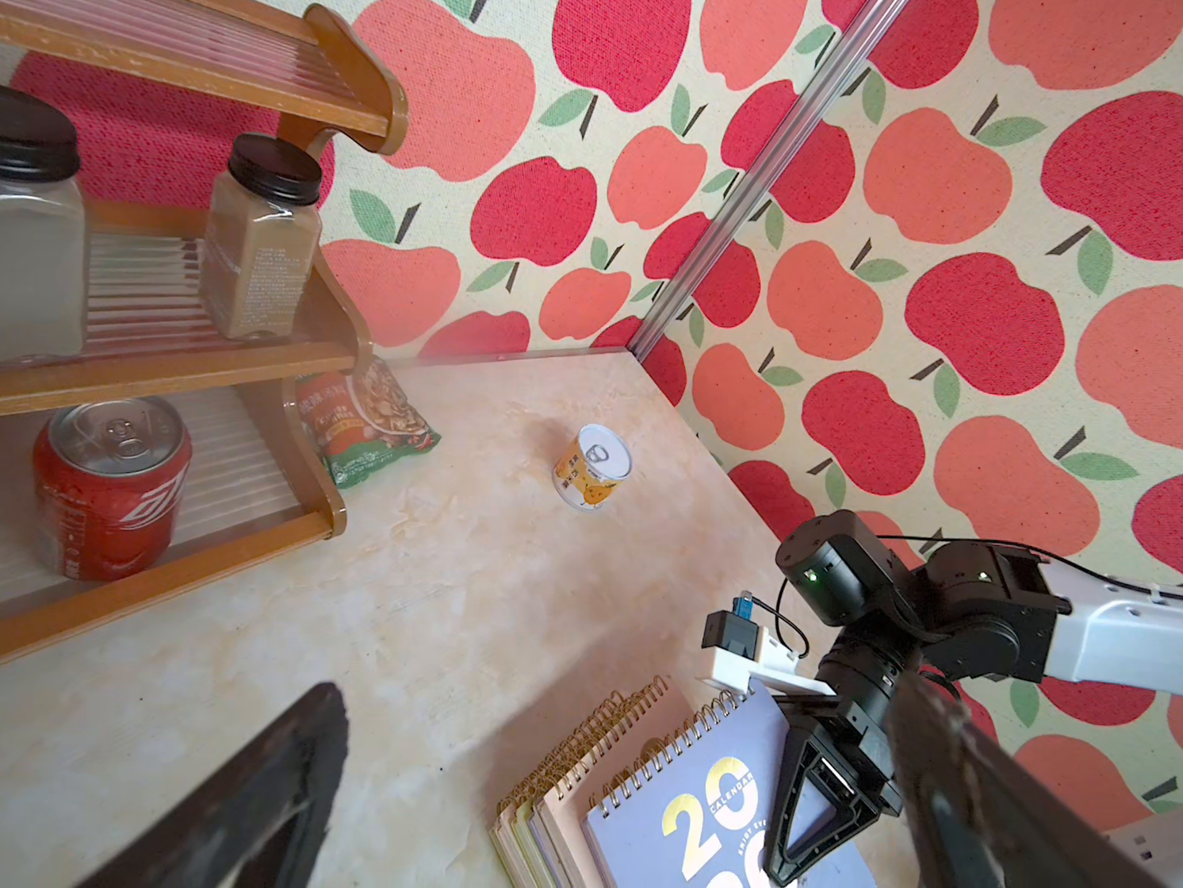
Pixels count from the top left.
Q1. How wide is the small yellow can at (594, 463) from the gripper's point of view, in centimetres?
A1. approx. 9.3 cm

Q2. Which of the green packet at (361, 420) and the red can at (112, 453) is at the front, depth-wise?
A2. the red can

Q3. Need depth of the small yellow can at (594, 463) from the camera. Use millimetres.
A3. approx. 587 mm

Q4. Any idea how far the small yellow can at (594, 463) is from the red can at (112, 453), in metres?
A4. approx. 0.395 m

